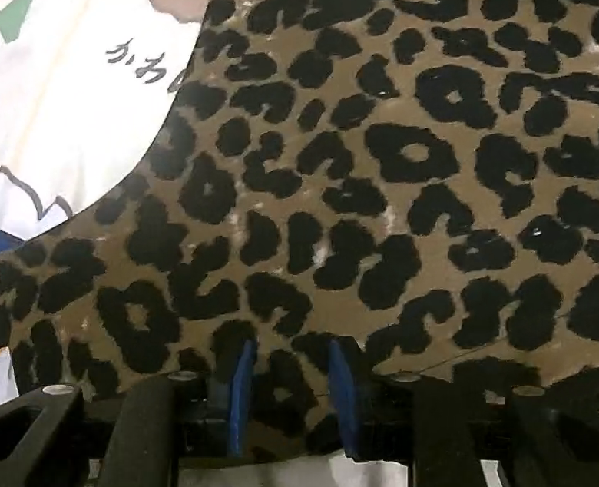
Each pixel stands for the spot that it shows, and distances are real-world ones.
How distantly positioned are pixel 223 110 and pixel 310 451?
0.417ft

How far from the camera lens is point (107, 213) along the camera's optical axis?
0.204m

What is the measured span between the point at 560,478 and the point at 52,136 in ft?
0.909

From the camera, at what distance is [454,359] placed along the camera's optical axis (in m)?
0.149

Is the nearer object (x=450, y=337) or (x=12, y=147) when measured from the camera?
(x=450, y=337)

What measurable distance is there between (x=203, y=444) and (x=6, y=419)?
33 millimetres

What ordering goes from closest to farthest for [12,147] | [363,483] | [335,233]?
1. [363,483]
2. [335,233]
3. [12,147]

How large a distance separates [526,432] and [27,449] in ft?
0.231

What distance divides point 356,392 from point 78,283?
12.5cm

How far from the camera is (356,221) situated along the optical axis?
0.173 m

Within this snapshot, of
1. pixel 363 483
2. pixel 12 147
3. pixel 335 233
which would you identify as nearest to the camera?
pixel 363 483

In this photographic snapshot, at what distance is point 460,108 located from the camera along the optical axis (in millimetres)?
179

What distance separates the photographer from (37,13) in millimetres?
341

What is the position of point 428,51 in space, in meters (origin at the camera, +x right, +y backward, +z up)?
(0.046, -0.190, 0.068)

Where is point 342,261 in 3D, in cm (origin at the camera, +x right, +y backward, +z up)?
(1.3, -17.0, -0.5)

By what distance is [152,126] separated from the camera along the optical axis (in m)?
0.254

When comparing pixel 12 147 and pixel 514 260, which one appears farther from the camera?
pixel 12 147

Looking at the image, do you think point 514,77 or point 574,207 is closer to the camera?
point 574,207

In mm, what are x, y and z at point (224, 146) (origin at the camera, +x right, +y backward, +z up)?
(-27, -203, 35)

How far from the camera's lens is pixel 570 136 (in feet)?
0.539

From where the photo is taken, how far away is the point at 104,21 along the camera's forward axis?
0.981 ft

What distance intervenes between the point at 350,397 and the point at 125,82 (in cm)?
22.4

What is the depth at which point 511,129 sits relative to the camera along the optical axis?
0.172m
